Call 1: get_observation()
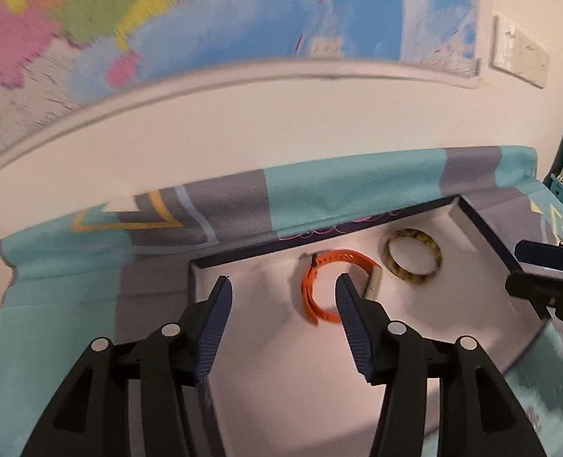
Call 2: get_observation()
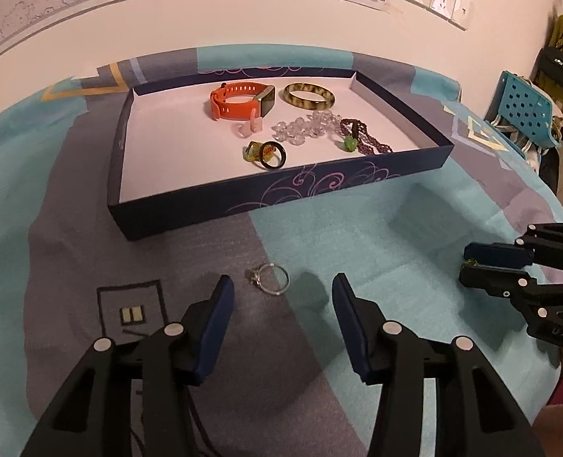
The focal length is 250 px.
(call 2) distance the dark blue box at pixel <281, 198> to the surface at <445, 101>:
48.1 cm
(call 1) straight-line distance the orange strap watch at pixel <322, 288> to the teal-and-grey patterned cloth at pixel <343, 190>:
12.5 cm
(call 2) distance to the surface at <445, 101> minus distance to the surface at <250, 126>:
19.1 cm
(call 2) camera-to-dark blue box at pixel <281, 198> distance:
16.4 cm
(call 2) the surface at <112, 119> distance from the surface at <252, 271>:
23.7 cm
